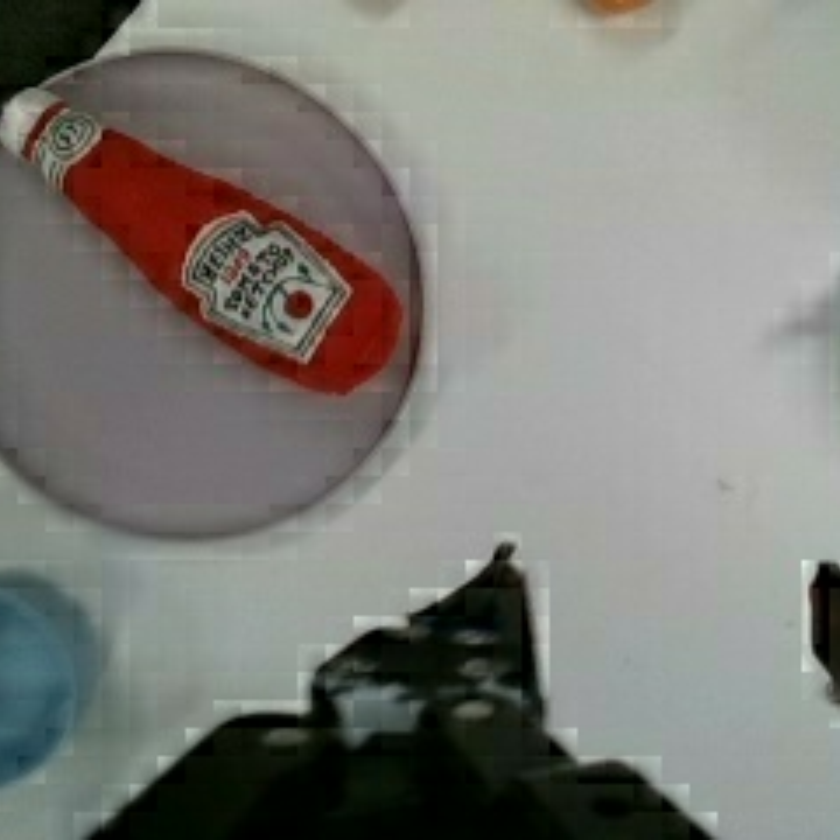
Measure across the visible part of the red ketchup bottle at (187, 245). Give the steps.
Real span ≈ 6.4 cm
Edge pixels: (158, 290), (230, 182)
Span in pixels = √((230 - 158)² + (290 - 182)²) = 130 px
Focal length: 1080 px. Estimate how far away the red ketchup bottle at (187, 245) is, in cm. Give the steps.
Depth = focal length × real span / span in pixels = 1080 × 6.4 / 130 = 53.2 cm
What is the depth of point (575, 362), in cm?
58.1
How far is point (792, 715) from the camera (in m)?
0.58
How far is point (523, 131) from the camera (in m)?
0.58
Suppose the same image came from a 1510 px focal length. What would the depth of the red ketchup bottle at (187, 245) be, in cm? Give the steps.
Depth = focal length × real span / span in pixels = 1510 × 6.4 / 130 = 74.3 cm
